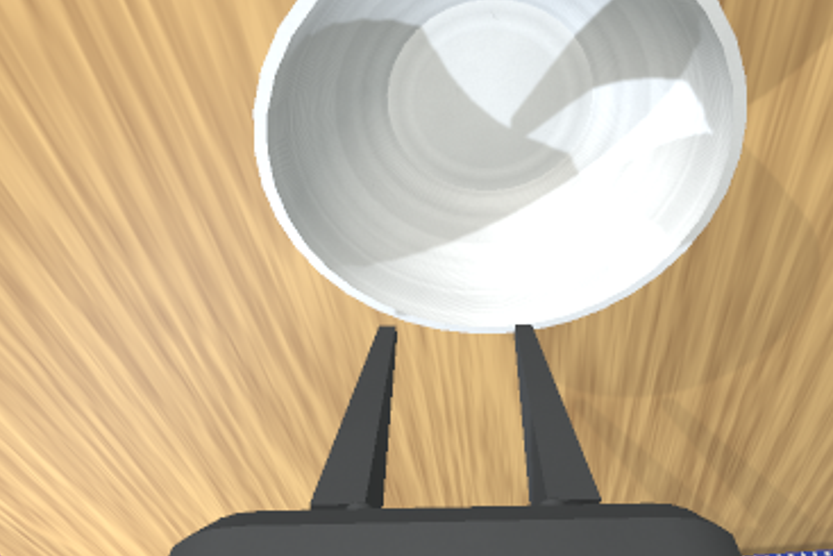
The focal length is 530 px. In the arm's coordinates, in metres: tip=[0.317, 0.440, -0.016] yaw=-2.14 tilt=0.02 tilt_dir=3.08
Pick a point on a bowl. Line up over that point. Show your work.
Bowl: pixel (500, 114)
Spot straight below the gripper: (455, 294)
Gap right in the picture ≈ 0.015 m
Gap up in the picture ≈ 0.049 m
Picture right, in the arm's axes = (cos(yaw), sin(yaw)) = (cos(-2.14), sin(-2.14)) = (-0.539, -0.842)
Picture up, in the arm's axes = (-sin(yaw), cos(yaw)) = (0.842, -0.539)
Move = gap right × picture right + gap up × picture up = 0.015 × (-0.539, -0.842) + 0.049 × (0.842, -0.539) = (0.033, -0.039) m
Goal = tip + move = (0.317, 0.440) + (0.033, -0.039) = (0.350, 0.401) m
Length of the move = √(0.033² + (-0.039)²) = 0.051 m
Lined up to begin with (within 0.02 m)? 0.051 ≥ 0.02, so no
